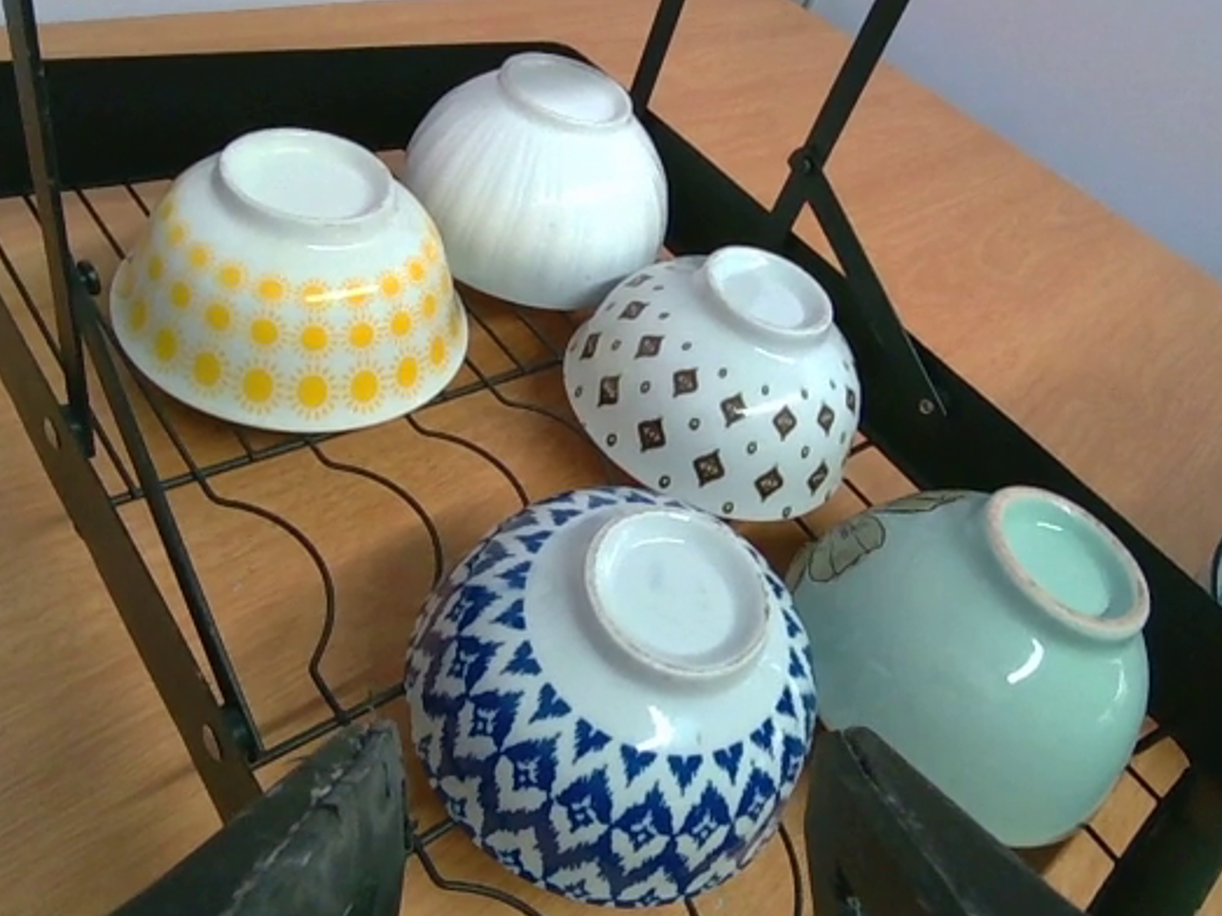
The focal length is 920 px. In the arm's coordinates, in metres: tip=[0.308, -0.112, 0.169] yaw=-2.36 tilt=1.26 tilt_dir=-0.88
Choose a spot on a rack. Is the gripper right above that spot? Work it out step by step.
Rack: at (43, 157)
Spot straight below the gripper: below the picture
Offset right in the picture: about -0.108 m
Offset up in the picture: about 0.116 m
Picture right, in the arm's axes = (cos(yaw), sin(yaw)) = (cos(-2.36), sin(-2.36)) = (-0.710, -0.704)
Picture up, in the arm's axes = (-sin(yaw), cos(yaw)) = (0.704, -0.710)
Move = offset right * picture right + offset up * picture up = -0.108 * (-0.710, -0.704) + 0.116 * (0.704, -0.710) = (0.158, -0.006) m
Target = tip + move = (0.308, -0.112) + (0.158, -0.006) = (0.466, -0.118) m
Distance to move = sqrt(0.158^2 + (-0.006)^2) = 0.158 m
Lined up (within 0.02 m)? 0.158 >= 0.02, so no
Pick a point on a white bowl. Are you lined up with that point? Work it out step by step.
White bowl: at (713, 384)
Spot straight below the gripper: below the picture
Offset right in the picture: about 0.060 m
Offset up in the picture: about 0.187 m
Picture right, in the arm's axes = (cos(yaw), sin(yaw)) = (cos(-2.36), sin(-2.36)) = (-0.710, -0.704)
Picture up, in the arm's axes = (-sin(yaw), cos(yaw)) = (0.704, -0.710)
Move = offset right * picture right + offset up * picture up = 0.060 * (-0.710, -0.704) + 0.187 * (0.704, -0.710) = (0.089, -0.175) m
Target = tip + move = (0.308, -0.112) + (0.089, -0.175) = (0.397, -0.287) m
Distance to move = sqrt(0.089^2 + (-0.175)^2) = 0.196 m
Lined up (within 0.02 m)? 0.196 >= 0.02, so no
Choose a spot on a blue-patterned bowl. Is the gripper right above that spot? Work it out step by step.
Blue-patterned bowl: at (611, 688)
Spot straight below the gripper: below the picture
Offset right in the picture: about 0.026 m
Offset up in the picture: about 0.067 m
Picture right, in the arm's axes = (cos(yaw), sin(yaw)) = (cos(-2.36), sin(-2.36)) = (-0.710, -0.704)
Picture up, in the arm's axes = (-sin(yaw), cos(yaw)) = (0.704, -0.710)
Move = offset right * picture right + offset up * picture up = 0.026 * (-0.710, -0.704) + 0.067 * (0.704, -0.710) = (0.029, -0.066) m
Target = tip + move = (0.308, -0.112) + (0.029, -0.066) = (0.337, -0.178) m
Distance to move = sqrt(0.029^2 + (-0.066)^2) = 0.072 m
Lined up (within 0.02 m)? 0.072 >= 0.02, so no
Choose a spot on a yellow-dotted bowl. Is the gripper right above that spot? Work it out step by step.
Yellow-dotted bowl: at (283, 297)
Spot straight below the gripper: below the picture
Offset right in the picture: about -0.077 m
Offset up in the picture: about 0.181 m
Picture right, in the arm's axes = (cos(yaw), sin(yaw)) = (cos(-2.36), sin(-2.36)) = (-0.710, -0.704)
Picture up, in the arm's axes = (-sin(yaw), cos(yaw)) = (0.704, -0.710)
Move = offset right * picture right + offset up * picture up = -0.077 * (-0.710, -0.704) + 0.181 * (0.704, -0.710) = (0.182, -0.074) m
Target = tip + move = (0.308, -0.112) + (0.182, -0.074) = (0.490, -0.186) m
Distance to move = sqrt(0.182^2 + (-0.074)^2) = 0.196 m
Lined up (within 0.02 m)? 0.196 >= 0.02, so no
